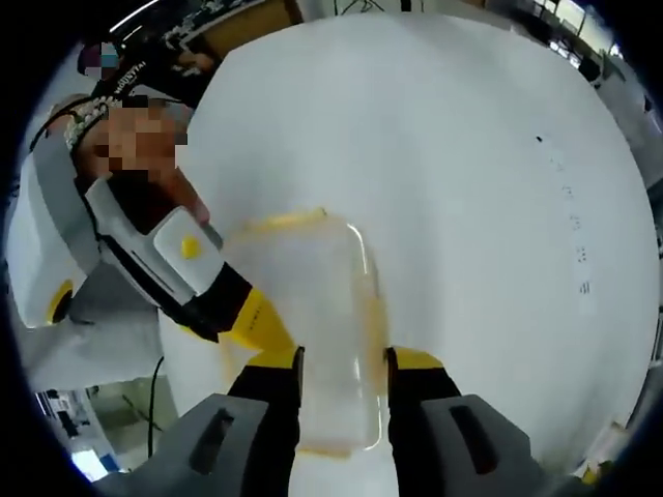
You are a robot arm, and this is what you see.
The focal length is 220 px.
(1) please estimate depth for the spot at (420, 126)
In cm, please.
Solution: 21.2 centimetres or so.
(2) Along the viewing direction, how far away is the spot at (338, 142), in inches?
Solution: 8.9 inches, roughly.
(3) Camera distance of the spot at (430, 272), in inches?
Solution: About 7.3 inches.
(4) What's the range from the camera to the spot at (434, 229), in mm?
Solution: Looks like 192 millimetres.
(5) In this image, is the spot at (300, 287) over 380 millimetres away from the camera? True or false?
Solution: false
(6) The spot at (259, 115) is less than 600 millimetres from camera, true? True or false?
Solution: true
